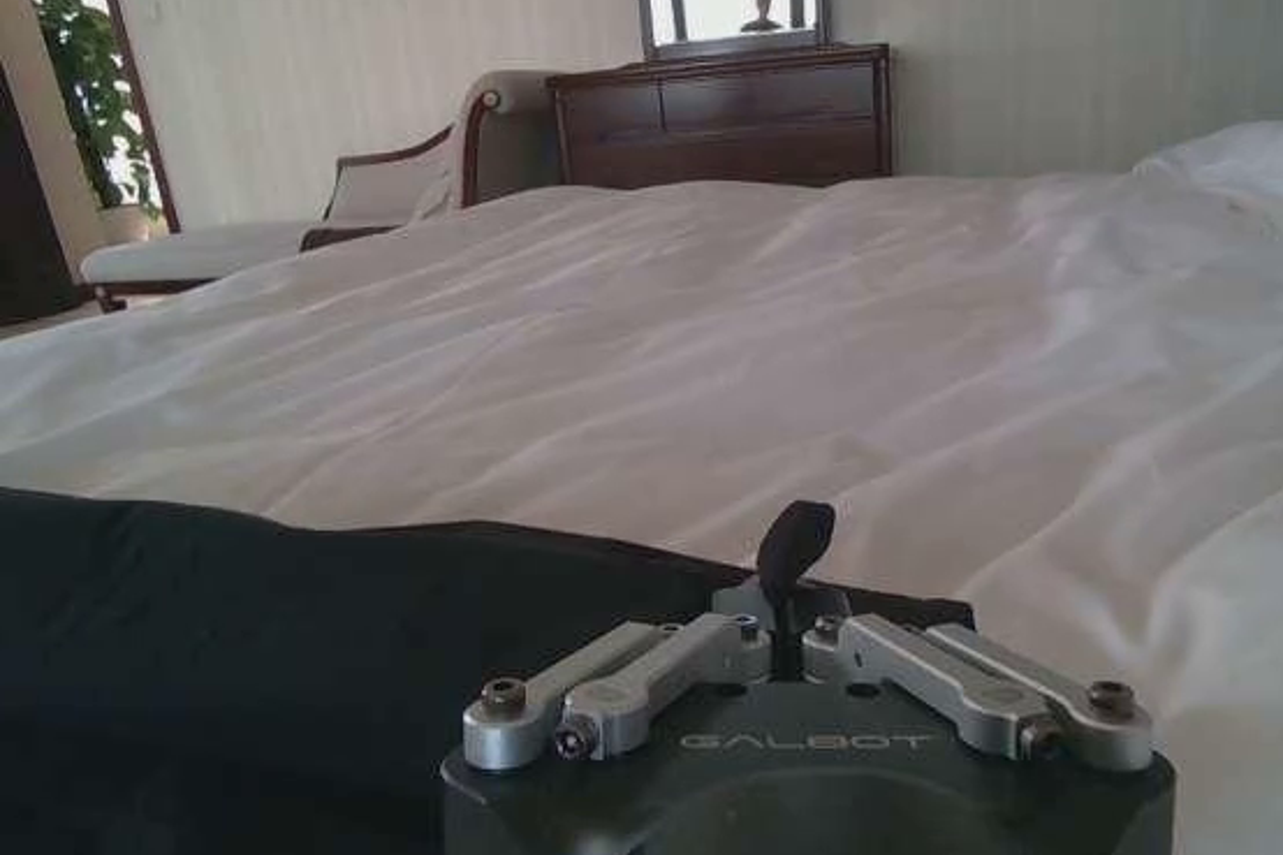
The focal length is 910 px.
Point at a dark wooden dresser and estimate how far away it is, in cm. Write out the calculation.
Position in the image: (800, 117)
Endpoints: (558, 128), (889, 112)
Size in the image = √((889 - 558)² + (128 - 112)²) = 331 px
Actual size ≈ 113.3 cm
Distance = focal length · actual size / size in the image = 910 · 113.3 / 331 = 311.5 cm
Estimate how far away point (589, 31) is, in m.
3.502
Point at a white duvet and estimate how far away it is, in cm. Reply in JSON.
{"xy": [1115, 413], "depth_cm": 45.8}
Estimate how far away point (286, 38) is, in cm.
377.0
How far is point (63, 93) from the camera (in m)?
4.432
